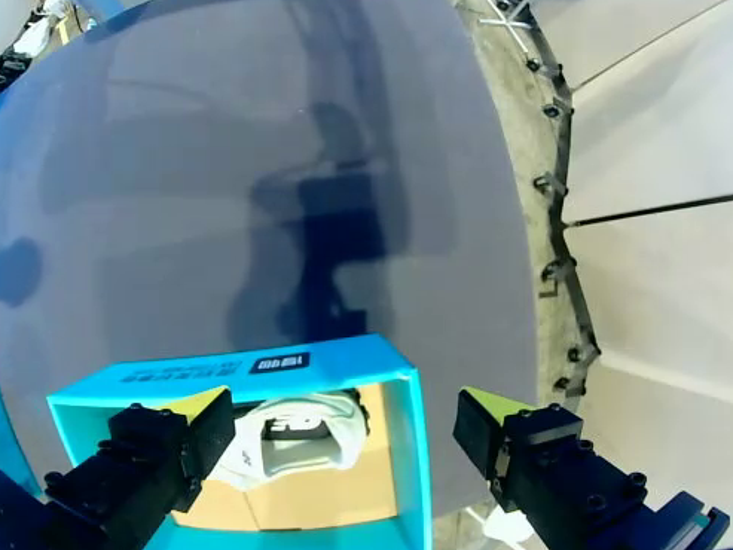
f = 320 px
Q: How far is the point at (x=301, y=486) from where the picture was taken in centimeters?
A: 34.9
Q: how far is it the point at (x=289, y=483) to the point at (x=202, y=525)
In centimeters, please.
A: 18.6
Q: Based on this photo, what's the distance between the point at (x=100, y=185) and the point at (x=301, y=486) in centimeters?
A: 50.3
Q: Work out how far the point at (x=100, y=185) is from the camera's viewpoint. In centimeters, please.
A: 30.8
